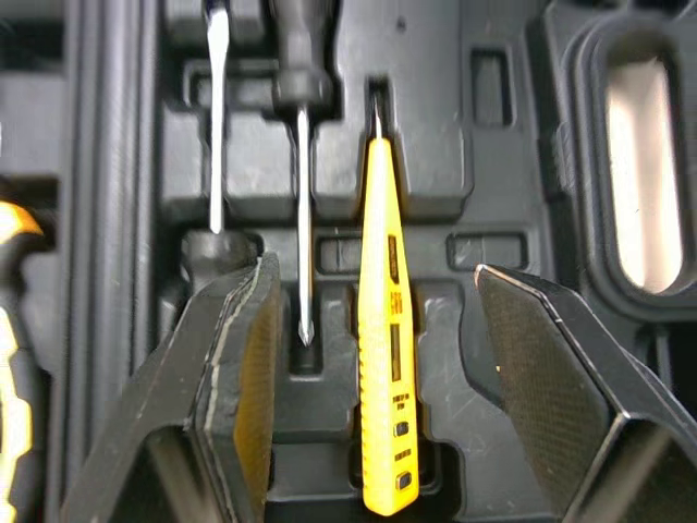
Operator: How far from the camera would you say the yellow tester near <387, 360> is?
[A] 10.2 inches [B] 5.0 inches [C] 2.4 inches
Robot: [B]
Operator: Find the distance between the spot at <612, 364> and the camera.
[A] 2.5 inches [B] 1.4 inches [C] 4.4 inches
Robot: [A]
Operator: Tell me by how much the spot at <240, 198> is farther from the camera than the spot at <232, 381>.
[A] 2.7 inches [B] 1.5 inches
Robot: [A]
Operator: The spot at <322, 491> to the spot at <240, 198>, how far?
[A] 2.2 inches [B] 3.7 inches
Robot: [B]
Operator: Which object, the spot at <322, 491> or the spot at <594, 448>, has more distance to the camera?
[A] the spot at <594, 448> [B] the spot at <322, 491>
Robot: [B]
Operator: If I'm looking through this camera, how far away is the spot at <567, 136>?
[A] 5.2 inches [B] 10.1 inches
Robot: [A]
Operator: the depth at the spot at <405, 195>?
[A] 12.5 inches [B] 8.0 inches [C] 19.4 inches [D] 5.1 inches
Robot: [D]
